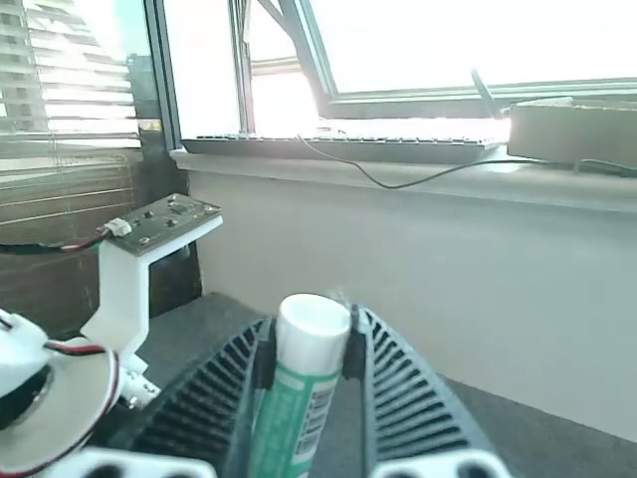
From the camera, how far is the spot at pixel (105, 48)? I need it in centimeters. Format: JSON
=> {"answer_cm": 64.1}
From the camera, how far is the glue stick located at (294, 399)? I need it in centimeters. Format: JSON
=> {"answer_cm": 12.5}
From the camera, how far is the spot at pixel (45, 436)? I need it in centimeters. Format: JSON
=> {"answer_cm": 13.9}
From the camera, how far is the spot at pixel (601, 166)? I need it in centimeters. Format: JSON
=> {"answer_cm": 36.1}
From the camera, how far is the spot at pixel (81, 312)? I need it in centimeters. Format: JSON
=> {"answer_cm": 67.1}
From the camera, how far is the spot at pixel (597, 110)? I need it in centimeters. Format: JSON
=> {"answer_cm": 35.2}
